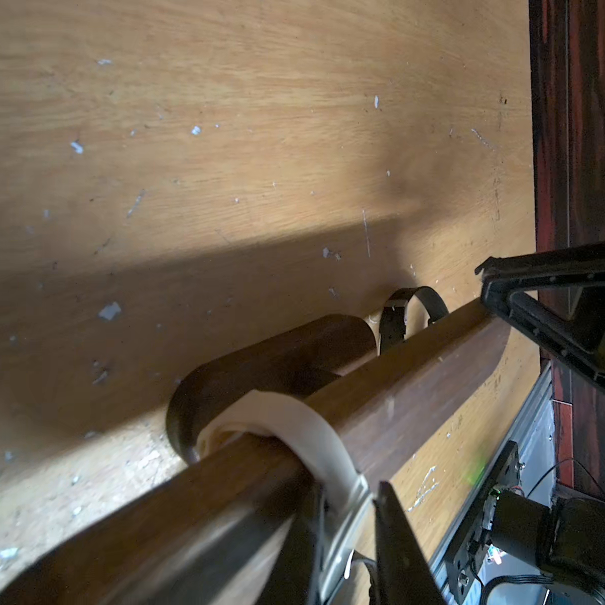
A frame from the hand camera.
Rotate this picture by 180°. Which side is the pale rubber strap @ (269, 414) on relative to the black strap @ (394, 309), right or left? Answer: right
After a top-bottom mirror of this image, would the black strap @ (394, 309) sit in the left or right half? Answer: right
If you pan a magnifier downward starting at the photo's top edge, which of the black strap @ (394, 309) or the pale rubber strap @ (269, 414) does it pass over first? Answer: the black strap
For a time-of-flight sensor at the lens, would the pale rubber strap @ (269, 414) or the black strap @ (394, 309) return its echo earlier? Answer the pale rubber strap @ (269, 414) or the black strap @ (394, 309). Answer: the pale rubber strap
